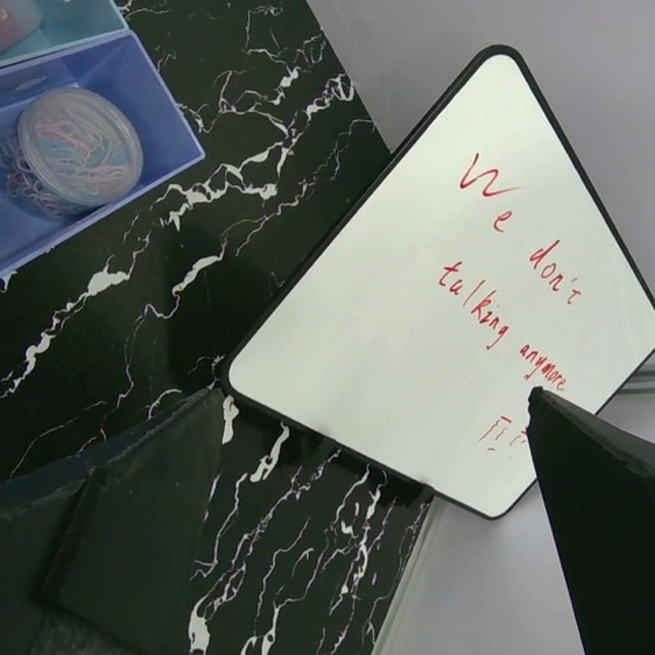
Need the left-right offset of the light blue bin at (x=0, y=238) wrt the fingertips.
Left 20.0 cm.
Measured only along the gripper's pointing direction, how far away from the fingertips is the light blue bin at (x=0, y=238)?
14.1 cm.
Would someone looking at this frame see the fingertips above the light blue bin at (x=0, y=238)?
No.
